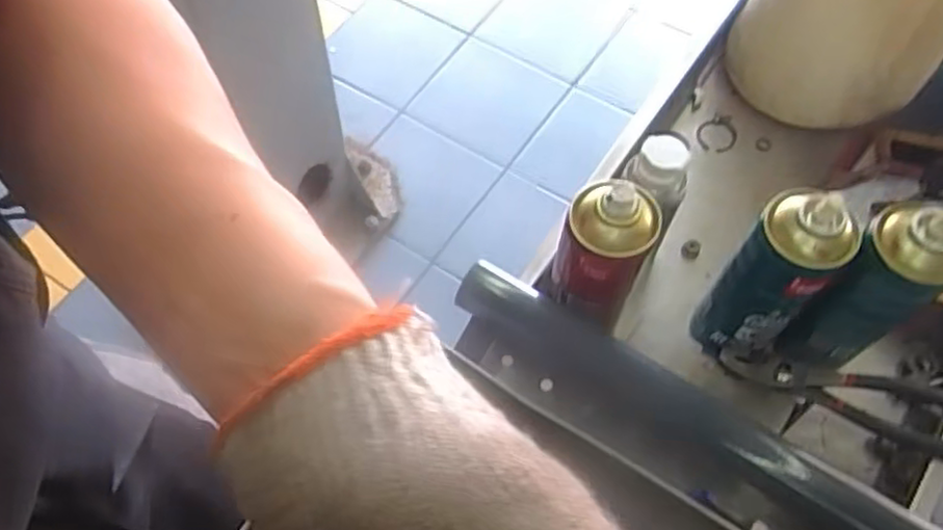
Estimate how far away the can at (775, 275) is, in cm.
52.1
